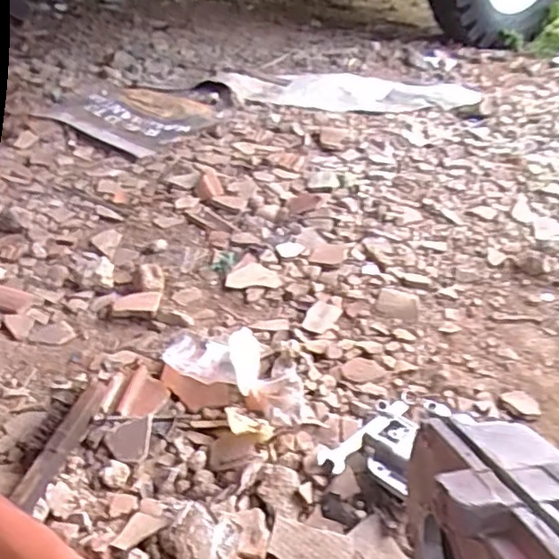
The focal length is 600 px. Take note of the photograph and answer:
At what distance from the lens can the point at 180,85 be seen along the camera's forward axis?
183.4cm

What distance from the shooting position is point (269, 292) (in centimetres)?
103.6

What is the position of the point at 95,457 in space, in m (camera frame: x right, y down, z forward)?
(-0.229, 0.221, 0.746)

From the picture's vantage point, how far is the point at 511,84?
82.70 inches

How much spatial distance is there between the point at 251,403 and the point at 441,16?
2.347 meters

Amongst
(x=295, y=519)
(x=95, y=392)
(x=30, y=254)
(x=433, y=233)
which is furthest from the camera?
(x=433, y=233)

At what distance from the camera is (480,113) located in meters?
1.827

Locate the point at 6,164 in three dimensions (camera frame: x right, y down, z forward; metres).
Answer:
(-0.599, -0.253, 1.313)

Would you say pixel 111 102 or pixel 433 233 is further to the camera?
pixel 111 102

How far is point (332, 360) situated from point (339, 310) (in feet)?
0.421

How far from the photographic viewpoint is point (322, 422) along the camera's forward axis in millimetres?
811

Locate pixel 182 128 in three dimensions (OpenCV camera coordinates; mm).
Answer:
(-249, -385, 1525)

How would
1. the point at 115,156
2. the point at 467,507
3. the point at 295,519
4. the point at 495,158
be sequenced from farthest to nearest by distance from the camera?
the point at 495,158, the point at 115,156, the point at 295,519, the point at 467,507

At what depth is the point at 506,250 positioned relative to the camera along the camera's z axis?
47.74 inches

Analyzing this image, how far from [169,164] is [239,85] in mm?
592

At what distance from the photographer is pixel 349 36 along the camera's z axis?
2.616 meters

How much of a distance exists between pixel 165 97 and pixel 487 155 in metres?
0.902

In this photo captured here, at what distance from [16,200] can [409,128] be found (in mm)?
1059

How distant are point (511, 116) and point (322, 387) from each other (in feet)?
4.525

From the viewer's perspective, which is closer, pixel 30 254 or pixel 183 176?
pixel 30 254

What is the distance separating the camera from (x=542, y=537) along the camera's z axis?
0.244 meters

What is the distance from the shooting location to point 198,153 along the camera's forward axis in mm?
1440

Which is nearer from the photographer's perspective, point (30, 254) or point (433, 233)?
point (30, 254)
